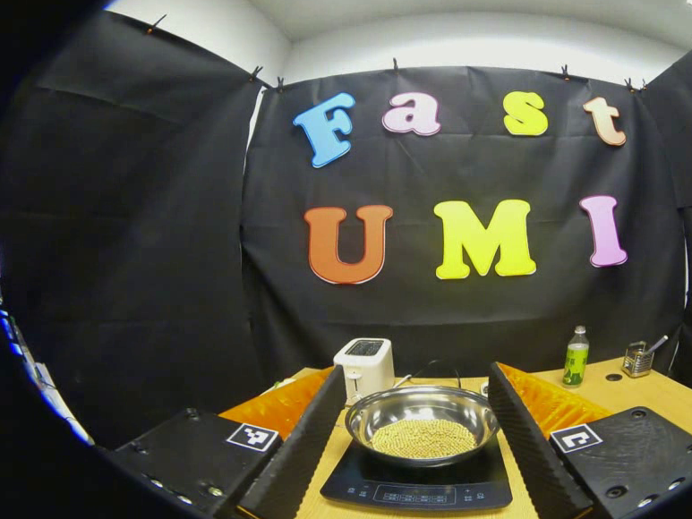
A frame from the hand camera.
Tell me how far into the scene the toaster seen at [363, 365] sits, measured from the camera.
Close to 24.9 in.
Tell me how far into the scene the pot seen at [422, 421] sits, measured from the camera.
Close to 17.9 in.
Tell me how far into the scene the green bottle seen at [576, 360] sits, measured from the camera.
Close to 19.5 in.
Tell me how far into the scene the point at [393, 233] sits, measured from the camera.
Close to 37.8 in.
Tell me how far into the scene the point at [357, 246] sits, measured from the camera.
Close to 39.2 in.
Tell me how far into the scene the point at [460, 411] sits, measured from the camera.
Close to 17.7 in.
